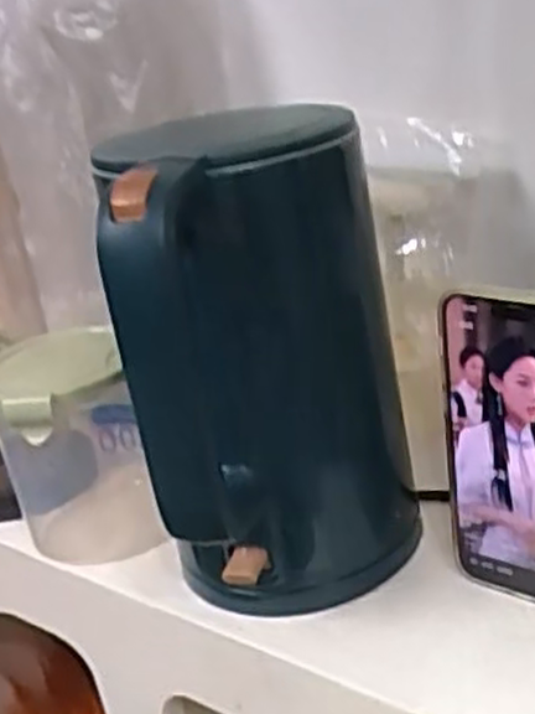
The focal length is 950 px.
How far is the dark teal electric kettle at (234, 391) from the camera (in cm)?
47.3
